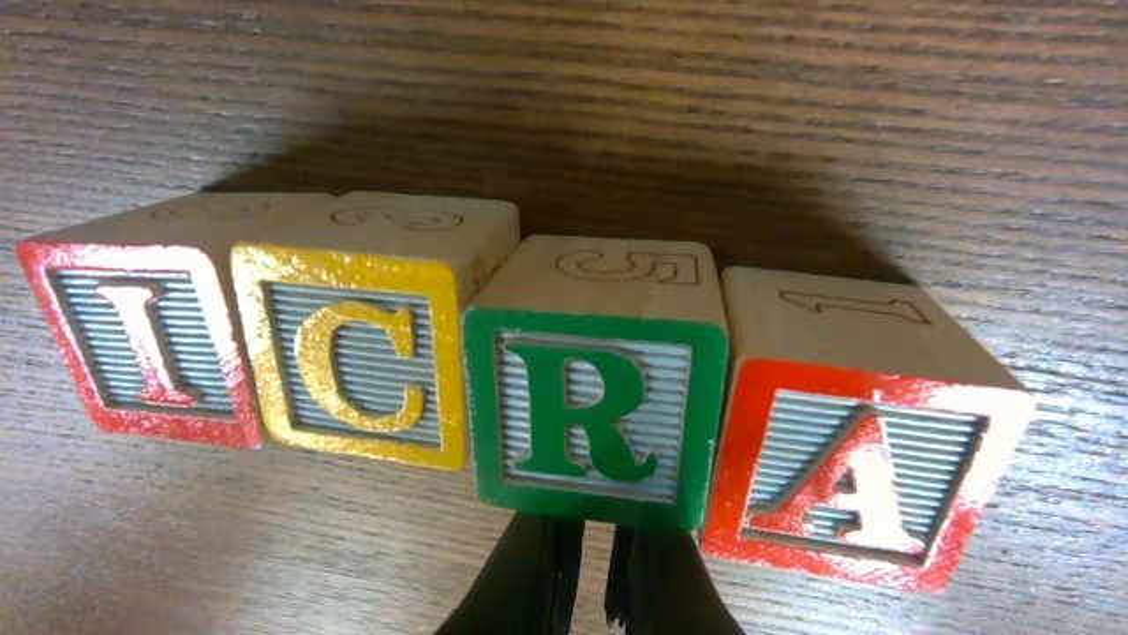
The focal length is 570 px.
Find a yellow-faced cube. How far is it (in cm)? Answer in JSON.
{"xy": [362, 274], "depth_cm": 6.7}
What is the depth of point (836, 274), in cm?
8.7
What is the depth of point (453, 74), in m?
0.085
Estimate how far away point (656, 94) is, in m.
0.081
